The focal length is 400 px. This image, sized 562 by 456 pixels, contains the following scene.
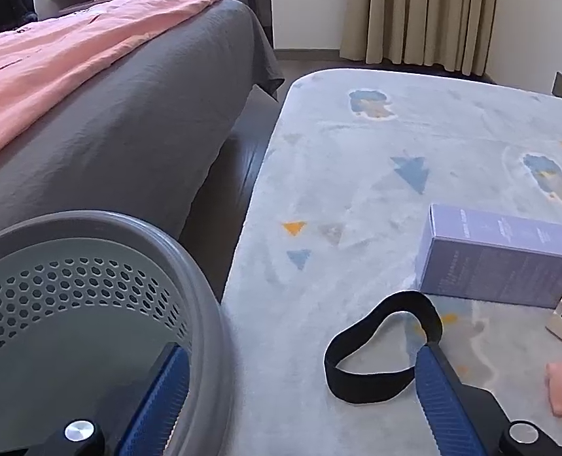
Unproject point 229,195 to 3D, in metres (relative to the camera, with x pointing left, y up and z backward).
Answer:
(0.140, 0.091, -1.100)

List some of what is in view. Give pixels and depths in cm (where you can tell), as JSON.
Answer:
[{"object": "black elastic band", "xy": [369, 365]}, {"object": "grey perforated basket", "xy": [195, 296], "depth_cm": 20.3}]

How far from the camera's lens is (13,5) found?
133.4 cm

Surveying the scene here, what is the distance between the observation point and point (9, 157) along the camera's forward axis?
0.350 m

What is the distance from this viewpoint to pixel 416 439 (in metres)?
0.158

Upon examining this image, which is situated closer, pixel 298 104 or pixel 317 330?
pixel 317 330

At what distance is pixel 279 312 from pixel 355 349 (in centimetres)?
4.8

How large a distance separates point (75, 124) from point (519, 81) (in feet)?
5.197

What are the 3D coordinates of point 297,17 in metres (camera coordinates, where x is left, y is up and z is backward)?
(-0.069, 1.056, -1.816)

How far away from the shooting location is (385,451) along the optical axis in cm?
15.5

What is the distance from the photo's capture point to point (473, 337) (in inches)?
7.82

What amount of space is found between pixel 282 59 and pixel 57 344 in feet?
6.229

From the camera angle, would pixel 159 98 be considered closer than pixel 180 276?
No

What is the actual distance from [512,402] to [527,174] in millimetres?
239

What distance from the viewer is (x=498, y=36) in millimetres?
1491

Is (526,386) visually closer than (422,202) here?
Yes

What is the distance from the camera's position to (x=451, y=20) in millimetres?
1550

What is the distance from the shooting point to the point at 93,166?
429 mm
